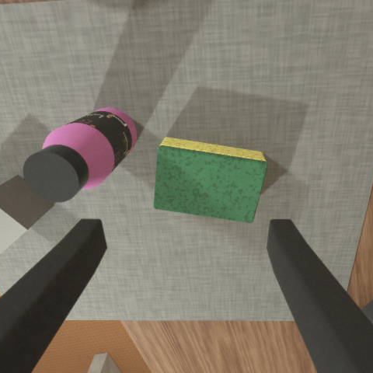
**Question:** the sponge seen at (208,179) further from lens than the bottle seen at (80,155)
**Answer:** yes

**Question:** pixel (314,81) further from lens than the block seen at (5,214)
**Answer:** no

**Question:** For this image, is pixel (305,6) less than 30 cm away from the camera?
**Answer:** yes

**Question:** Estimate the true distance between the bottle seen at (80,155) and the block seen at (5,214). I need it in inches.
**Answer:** roughly 4.8 in

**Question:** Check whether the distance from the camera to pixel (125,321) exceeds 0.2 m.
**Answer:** yes

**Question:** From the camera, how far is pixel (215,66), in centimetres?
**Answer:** roughly 20.7 cm

